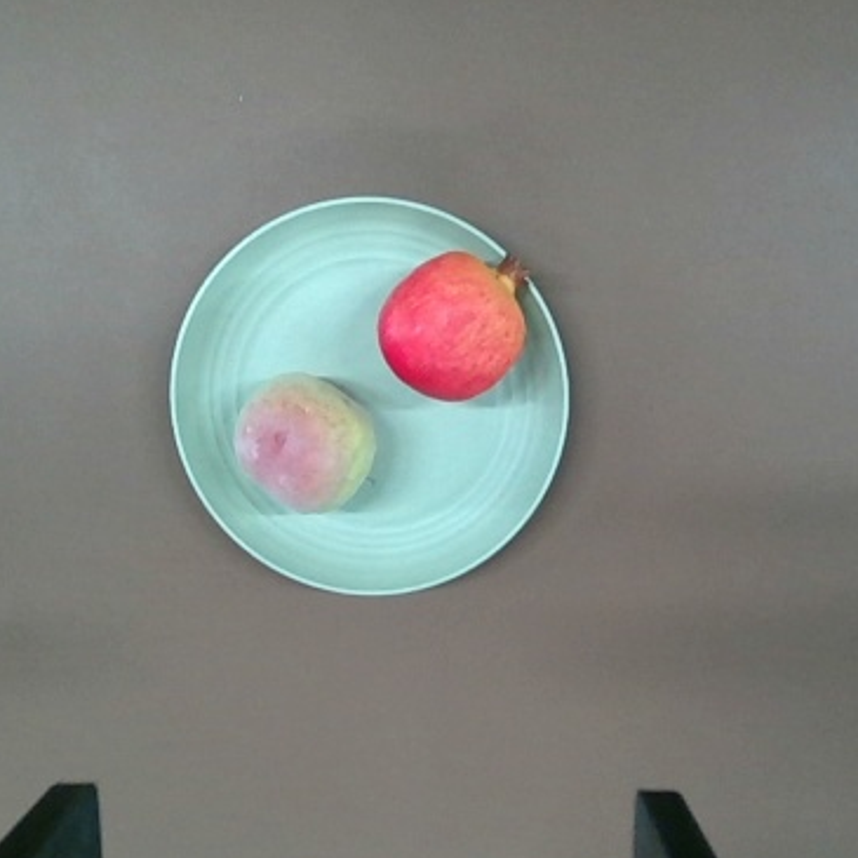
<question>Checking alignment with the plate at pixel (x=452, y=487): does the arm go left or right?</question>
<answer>Right, no doubt.</answer>
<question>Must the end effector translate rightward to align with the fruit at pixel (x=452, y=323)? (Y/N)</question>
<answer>Y</answer>
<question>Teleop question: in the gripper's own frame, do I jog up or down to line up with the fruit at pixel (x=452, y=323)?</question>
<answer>Go up.</answer>
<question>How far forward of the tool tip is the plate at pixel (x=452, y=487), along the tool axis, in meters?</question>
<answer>Around 0.382 meters forward.</answer>
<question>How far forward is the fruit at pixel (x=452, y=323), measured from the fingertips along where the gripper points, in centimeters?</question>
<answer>30.6 centimeters.</answer>
